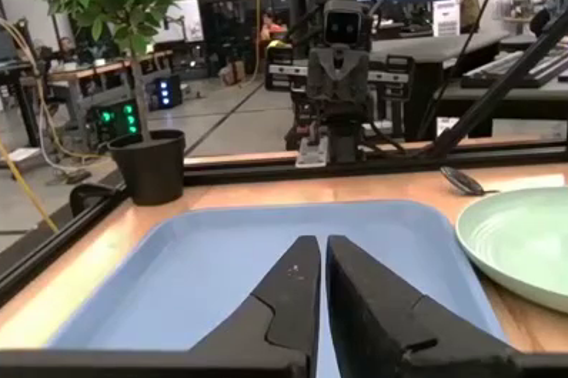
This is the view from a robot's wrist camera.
Query: Relative to my fingertips, how far to the side is the tray at (194, 268)?
Result: Close to 10.3 cm to the left.
Query: Quick check: fingertips to the tray at (194, 268), along the approach axis, how far?
Result: Approx. 34.5 cm.
Query: For pointing straight at the tray at (194, 268), is the needed shift up or down in the camera frame?
Result: Shift down.
